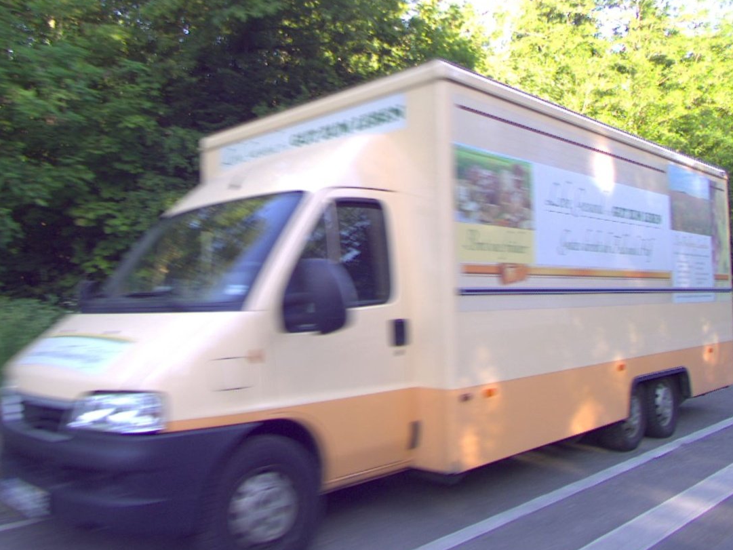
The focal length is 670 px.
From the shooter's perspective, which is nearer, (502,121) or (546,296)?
(502,121)

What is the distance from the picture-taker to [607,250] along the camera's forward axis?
5778mm

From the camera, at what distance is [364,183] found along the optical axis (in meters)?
4.13

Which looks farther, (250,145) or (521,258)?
(250,145)

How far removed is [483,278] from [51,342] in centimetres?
265

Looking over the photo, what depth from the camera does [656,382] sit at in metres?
6.74

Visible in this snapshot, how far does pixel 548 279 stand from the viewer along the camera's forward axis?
4.99 metres

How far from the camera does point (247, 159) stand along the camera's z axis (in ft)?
16.5

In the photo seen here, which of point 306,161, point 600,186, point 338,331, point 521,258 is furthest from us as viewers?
point 600,186

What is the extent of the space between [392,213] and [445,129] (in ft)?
1.92

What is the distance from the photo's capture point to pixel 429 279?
4.22 metres

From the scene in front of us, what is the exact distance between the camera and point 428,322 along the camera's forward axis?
4.24 meters

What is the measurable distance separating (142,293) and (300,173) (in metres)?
1.19

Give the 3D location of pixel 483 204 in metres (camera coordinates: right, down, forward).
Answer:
(0.73, -0.43, 4.39)

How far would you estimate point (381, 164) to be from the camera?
4305mm

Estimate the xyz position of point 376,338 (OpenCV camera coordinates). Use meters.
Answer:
(0.05, 0.35, 3.96)

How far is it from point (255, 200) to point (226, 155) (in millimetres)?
1583

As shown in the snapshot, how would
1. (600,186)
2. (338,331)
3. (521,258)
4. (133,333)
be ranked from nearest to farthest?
(133,333)
(338,331)
(521,258)
(600,186)

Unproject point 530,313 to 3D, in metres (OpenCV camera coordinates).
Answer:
(1.09, 0.25, 4.77)

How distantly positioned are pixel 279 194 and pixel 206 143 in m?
2.03

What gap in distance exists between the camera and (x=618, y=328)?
5861 millimetres

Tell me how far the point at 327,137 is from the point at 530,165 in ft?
4.70

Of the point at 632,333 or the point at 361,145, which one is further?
the point at 632,333
